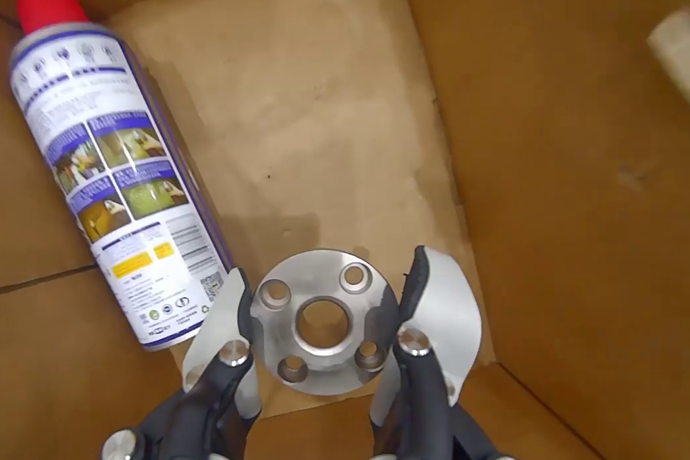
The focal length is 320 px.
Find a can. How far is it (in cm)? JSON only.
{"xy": [112, 160], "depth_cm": 14.1}
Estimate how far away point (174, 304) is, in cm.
15.2
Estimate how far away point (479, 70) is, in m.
0.13
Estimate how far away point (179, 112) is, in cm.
19.1
